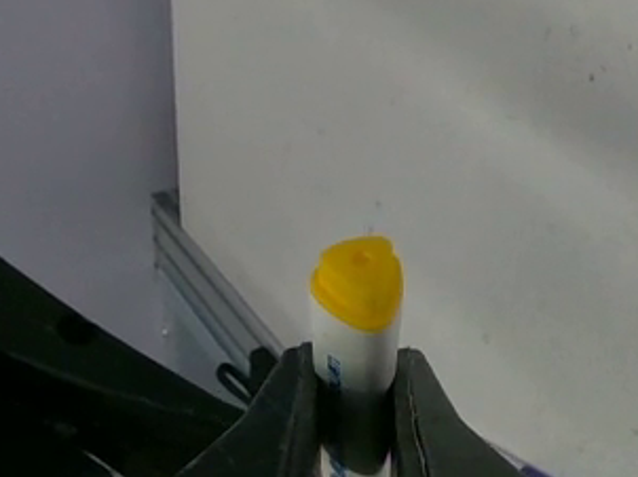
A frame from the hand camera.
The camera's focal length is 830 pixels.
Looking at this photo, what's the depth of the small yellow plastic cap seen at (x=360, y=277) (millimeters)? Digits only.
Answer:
110
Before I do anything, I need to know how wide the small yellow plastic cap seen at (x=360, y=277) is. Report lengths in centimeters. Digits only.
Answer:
1.2
